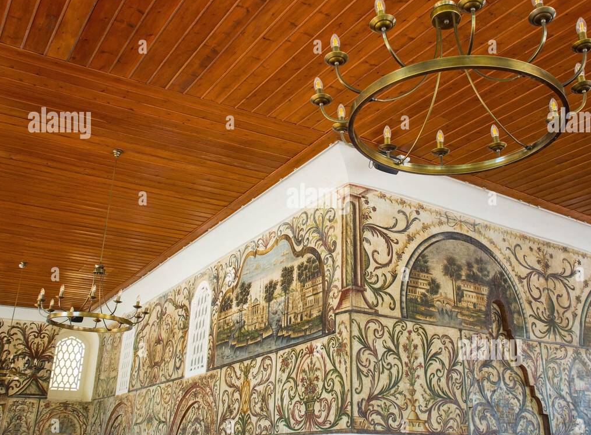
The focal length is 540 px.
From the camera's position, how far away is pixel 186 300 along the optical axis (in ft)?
25.2

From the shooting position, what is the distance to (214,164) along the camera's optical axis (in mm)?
5600

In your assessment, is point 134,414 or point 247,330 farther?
point 134,414

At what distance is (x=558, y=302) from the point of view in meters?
6.05

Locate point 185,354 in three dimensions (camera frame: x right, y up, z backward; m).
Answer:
(-1.47, -1.83, -7.29)

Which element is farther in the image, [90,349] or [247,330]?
[90,349]

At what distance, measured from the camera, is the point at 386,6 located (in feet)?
11.3

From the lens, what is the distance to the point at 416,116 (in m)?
4.67

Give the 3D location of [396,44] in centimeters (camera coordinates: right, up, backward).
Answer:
(71, 121, -378)

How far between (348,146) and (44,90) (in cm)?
263

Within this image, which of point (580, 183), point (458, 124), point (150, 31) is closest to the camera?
point (150, 31)

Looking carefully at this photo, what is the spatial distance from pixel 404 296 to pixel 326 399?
115cm

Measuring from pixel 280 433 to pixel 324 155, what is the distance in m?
2.62

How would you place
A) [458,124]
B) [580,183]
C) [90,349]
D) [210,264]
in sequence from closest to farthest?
[458,124] < [580,183] < [210,264] < [90,349]

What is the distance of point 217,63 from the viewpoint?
4.03 metres

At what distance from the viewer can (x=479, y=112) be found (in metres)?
4.59

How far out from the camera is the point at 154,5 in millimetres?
3495

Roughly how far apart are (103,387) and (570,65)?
963 cm

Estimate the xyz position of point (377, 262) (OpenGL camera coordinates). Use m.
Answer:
(0.74, -0.41, -4.85)

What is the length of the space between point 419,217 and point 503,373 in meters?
1.75

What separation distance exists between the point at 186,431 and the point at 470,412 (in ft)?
11.5

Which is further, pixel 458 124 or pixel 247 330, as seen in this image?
pixel 247 330

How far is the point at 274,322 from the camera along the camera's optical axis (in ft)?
18.0
